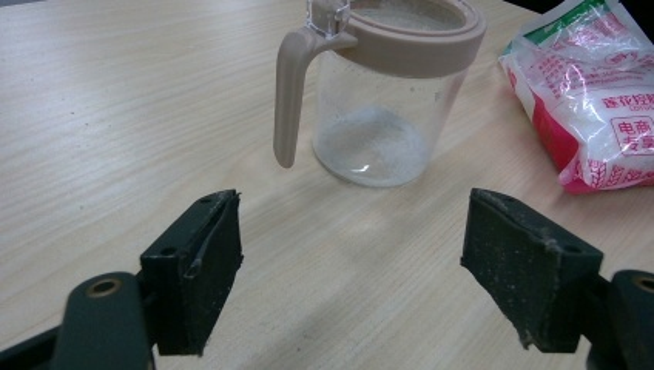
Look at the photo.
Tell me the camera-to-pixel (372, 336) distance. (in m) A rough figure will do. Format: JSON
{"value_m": 0.14}

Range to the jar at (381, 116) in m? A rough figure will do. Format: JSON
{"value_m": 0.17}

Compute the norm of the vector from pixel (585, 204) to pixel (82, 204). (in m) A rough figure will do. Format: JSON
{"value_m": 0.30}

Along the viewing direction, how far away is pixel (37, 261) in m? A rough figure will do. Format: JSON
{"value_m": 0.15}

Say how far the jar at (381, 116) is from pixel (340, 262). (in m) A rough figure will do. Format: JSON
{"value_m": 0.08}

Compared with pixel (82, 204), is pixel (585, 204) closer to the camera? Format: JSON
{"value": false}

